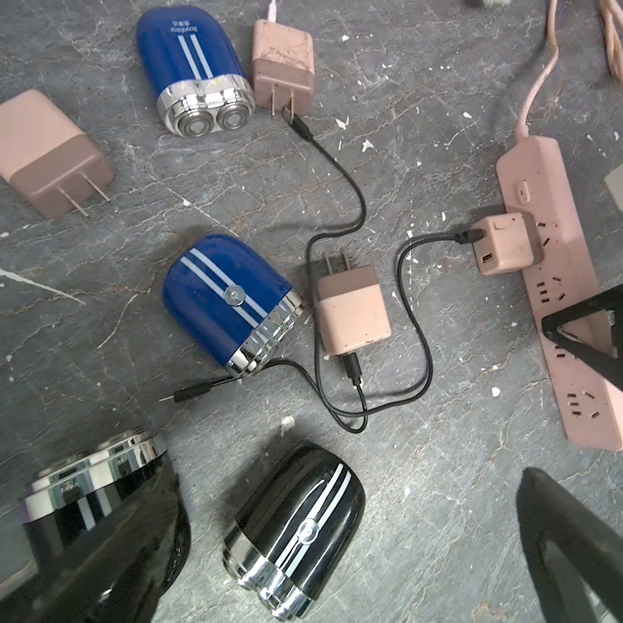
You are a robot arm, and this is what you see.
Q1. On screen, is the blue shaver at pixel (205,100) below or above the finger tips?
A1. Above.

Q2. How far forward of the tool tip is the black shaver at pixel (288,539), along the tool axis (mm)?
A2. 38 mm.

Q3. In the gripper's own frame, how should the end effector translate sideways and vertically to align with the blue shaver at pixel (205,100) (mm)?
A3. 82 mm left, then 92 mm up.

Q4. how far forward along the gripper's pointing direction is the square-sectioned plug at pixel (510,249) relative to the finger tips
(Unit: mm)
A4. 190 mm.

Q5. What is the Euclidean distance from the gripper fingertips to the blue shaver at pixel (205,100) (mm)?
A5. 206 mm.

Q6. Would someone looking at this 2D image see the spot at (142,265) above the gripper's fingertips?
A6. Yes.

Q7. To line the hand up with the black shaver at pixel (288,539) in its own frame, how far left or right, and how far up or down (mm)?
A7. 28 mm left, then 85 mm down.

